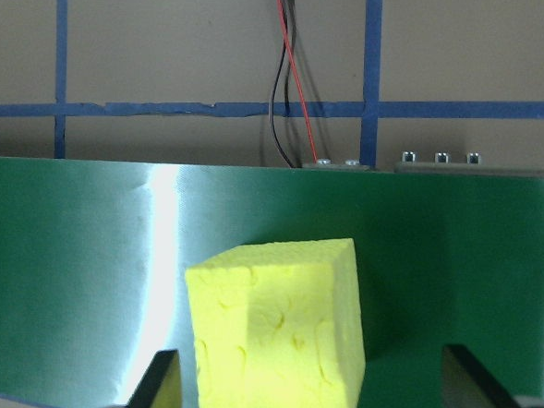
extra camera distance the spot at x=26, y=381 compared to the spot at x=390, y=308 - 6.2 centimeters
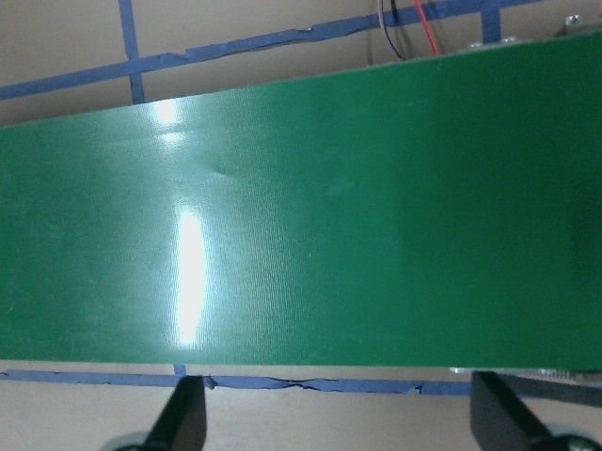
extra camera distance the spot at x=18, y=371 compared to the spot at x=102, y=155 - 13.3 centimeters
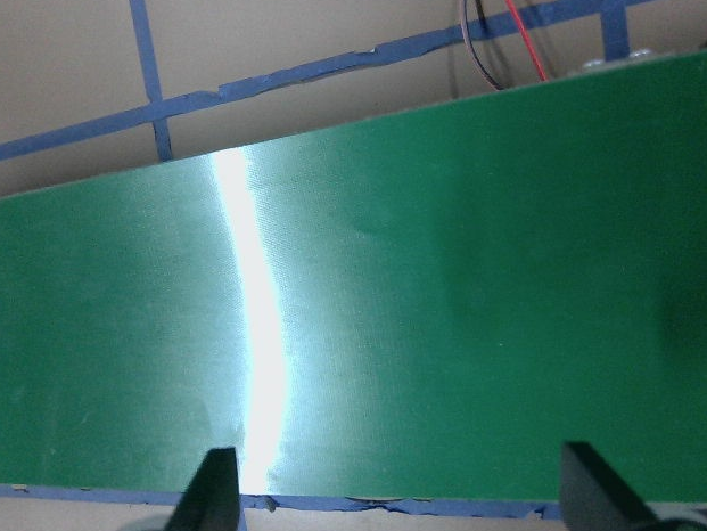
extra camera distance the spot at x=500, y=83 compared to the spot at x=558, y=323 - 5.8 centimeters
